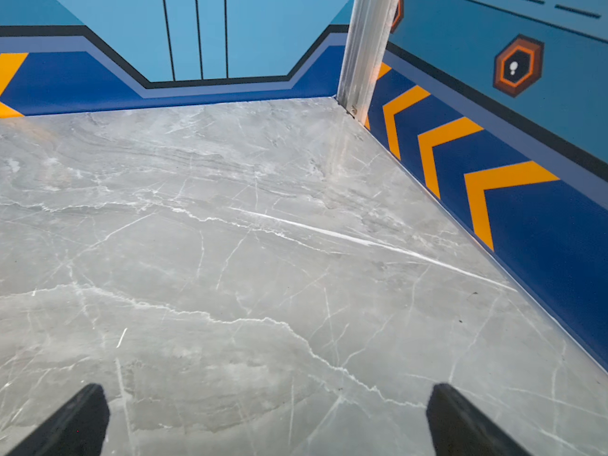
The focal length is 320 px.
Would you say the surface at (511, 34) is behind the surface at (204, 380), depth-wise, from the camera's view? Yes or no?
yes
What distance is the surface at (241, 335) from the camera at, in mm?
196 millimeters
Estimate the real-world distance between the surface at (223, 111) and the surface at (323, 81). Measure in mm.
181 millimeters
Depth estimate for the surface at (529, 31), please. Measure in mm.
288 millimeters
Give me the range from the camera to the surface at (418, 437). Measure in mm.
175 millimeters
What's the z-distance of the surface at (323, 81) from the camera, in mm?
493 millimeters
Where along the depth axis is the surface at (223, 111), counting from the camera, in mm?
395 millimeters
